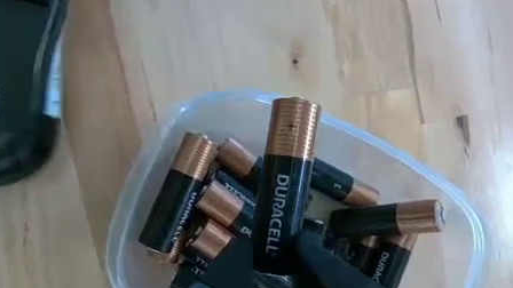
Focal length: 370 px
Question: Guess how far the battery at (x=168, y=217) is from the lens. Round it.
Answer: 6 inches.

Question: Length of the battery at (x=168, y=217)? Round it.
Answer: 2 inches.

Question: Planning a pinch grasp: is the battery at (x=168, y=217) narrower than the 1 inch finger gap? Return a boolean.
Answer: True

